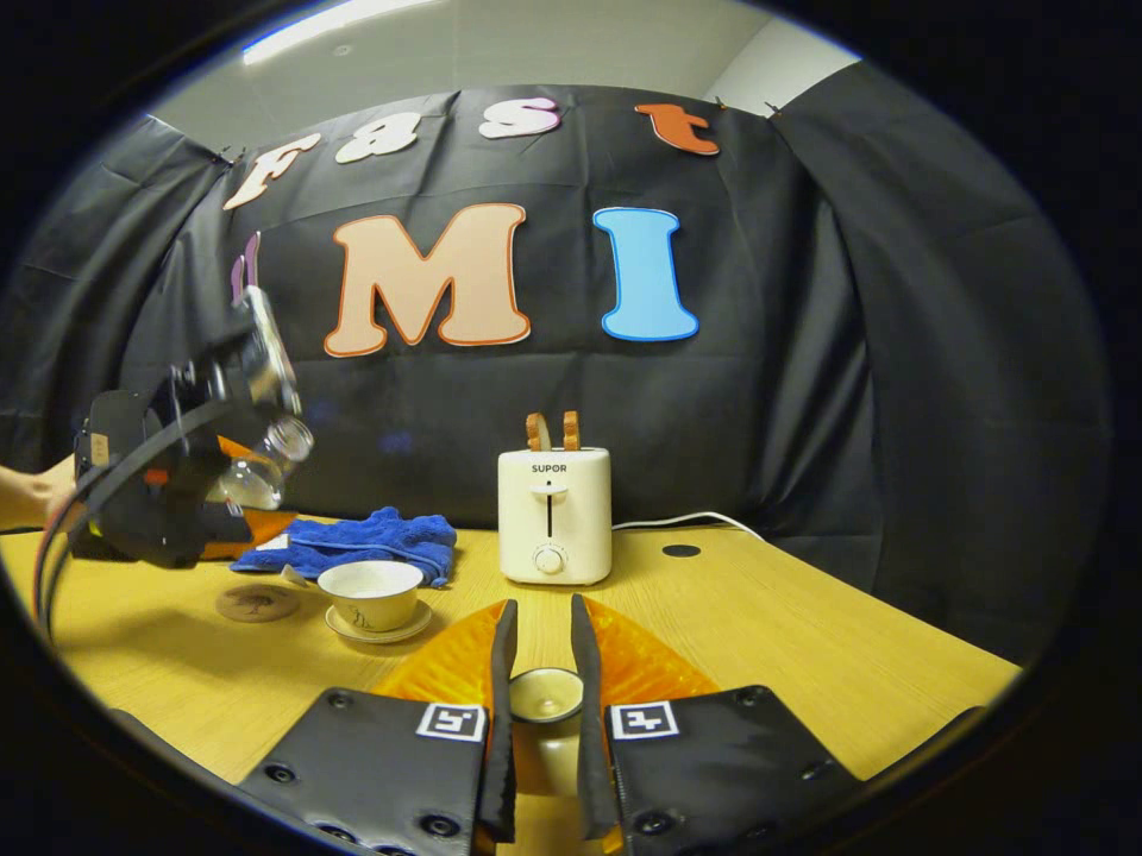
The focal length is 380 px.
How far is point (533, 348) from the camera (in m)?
0.614
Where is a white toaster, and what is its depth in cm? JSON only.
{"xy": [554, 483], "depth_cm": 39.0}
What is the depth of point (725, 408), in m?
0.587
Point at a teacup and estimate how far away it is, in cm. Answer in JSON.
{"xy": [370, 586], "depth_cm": 28.1}
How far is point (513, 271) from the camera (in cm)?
60.1
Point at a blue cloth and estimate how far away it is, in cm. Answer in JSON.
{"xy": [396, 539], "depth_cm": 41.1}
